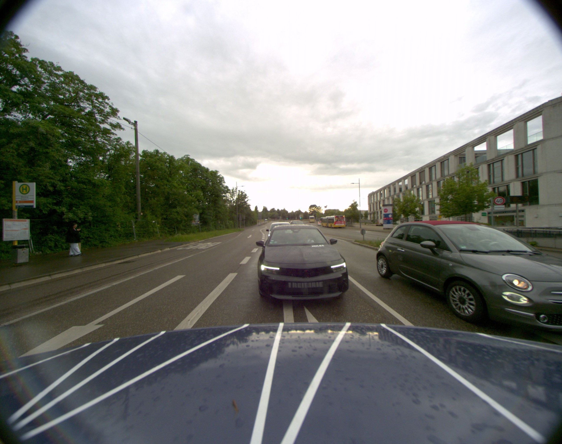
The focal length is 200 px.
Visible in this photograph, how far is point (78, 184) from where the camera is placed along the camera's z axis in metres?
12.1

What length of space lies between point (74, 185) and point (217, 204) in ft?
91.9

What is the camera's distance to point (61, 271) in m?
7.45

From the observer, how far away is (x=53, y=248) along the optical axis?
11.3 metres

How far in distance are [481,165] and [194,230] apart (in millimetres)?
47641

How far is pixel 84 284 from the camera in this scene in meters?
6.21

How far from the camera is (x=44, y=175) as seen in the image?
954cm

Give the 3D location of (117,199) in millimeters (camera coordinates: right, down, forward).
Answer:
(-13427, -1985, 16062)

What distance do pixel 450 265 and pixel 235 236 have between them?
79.3 feet

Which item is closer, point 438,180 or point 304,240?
point 304,240

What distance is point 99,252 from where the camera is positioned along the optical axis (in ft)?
39.6

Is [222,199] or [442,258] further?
[222,199]

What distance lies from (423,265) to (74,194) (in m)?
19.9

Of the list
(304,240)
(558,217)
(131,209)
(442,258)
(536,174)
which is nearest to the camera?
(442,258)

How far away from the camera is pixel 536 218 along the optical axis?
82.0ft

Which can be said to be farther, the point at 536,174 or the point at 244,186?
the point at 244,186

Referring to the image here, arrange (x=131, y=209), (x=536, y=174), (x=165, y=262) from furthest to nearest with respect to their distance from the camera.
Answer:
(x=536, y=174) > (x=131, y=209) > (x=165, y=262)

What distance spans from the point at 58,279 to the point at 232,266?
5838 millimetres

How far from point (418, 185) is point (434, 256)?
59.9m

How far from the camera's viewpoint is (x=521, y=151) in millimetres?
26749

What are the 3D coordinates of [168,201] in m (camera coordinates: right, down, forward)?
(-14.40, -2.85, 24.91)

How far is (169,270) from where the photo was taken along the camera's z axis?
782cm

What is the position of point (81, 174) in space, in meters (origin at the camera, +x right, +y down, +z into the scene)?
(-12.78, -3.15, 12.59)
